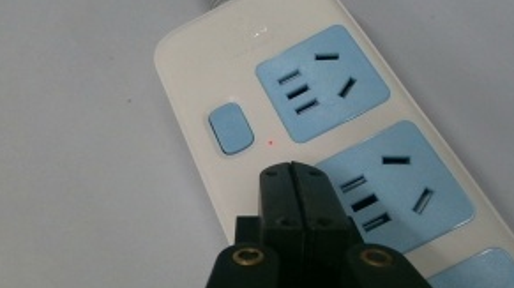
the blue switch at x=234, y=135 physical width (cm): 1.1
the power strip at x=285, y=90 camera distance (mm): 127
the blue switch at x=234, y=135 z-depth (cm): 12.5
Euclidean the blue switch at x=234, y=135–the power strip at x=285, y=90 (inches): 0.9
